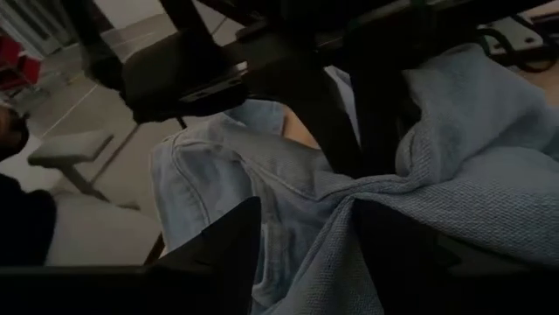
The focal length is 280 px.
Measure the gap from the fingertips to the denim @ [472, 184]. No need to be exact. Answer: 6 cm
